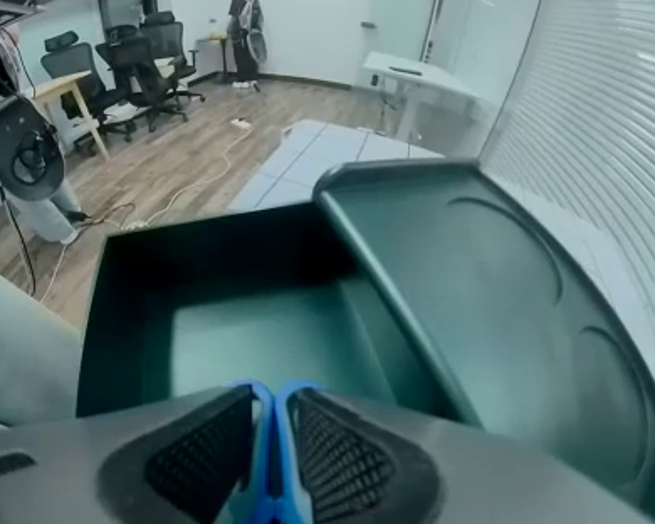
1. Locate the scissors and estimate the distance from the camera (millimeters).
Not in frame
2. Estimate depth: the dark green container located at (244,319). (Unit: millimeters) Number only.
150
